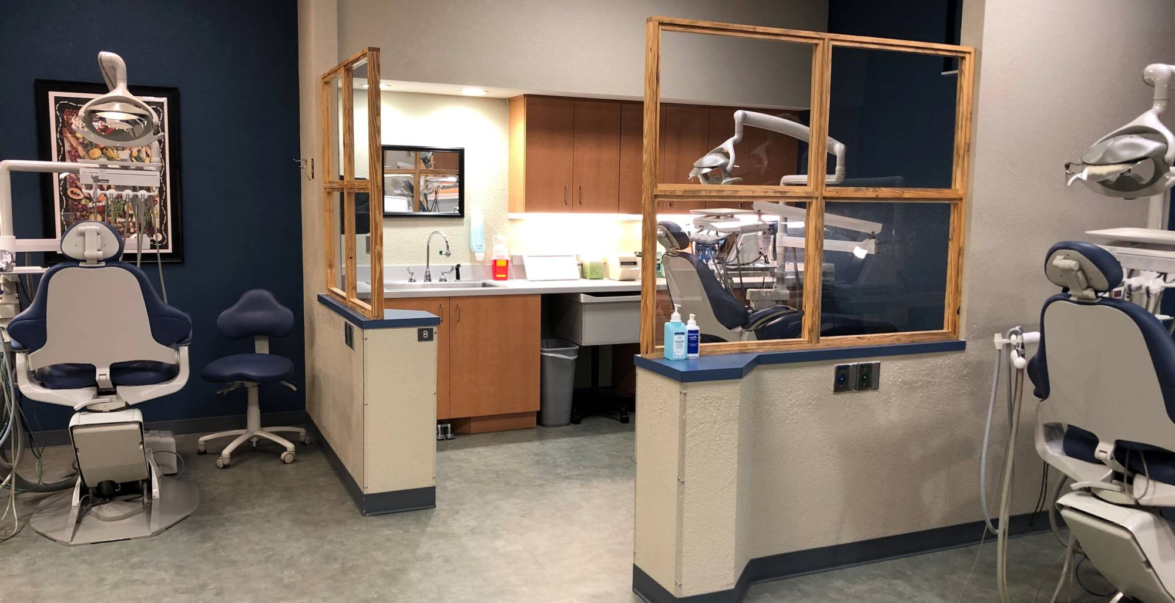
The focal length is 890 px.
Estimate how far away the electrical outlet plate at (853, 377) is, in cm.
327.0
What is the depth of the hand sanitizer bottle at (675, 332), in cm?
293.6
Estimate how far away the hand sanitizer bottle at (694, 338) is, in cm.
295.7
